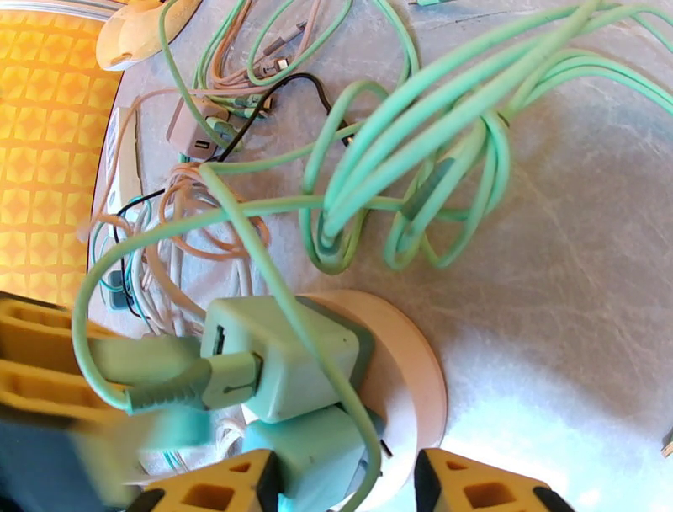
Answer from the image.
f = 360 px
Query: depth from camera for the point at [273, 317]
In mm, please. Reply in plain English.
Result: The z-distance from the camera to the point at [273, 317] is 101 mm.
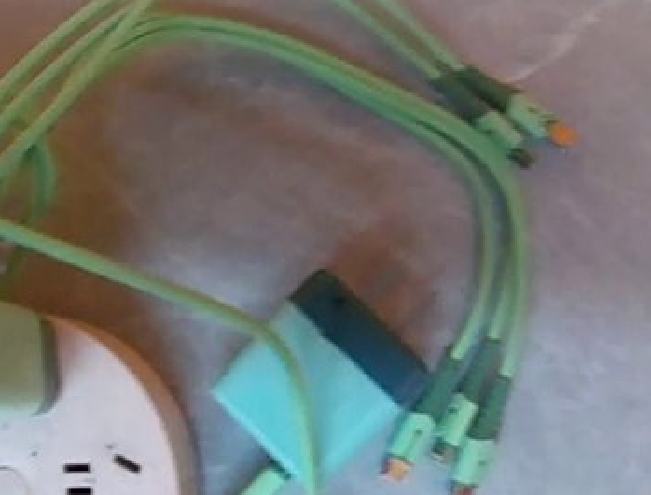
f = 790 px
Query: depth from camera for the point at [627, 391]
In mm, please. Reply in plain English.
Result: The z-distance from the camera to the point at [627, 391] is 222 mm.
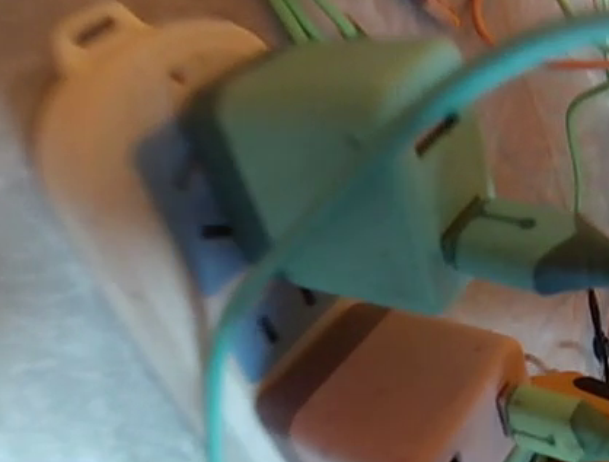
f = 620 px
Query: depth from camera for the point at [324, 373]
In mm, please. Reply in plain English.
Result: The z-distance from the camera to the point at [324, 373] is 124 mm.
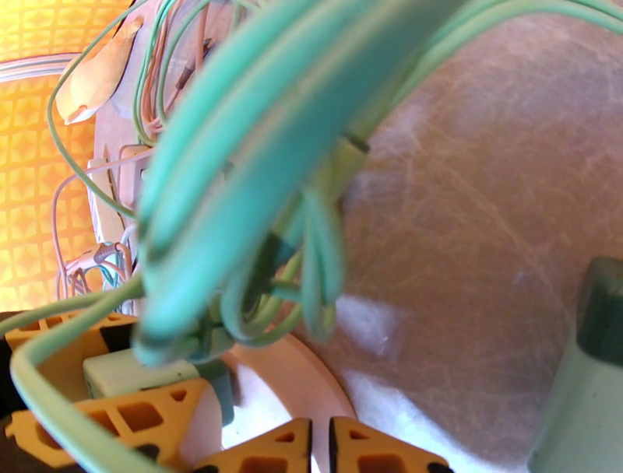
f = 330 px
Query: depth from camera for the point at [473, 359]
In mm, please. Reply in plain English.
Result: The z-distance from the camera to the point at [473, 359] is 77 mm.
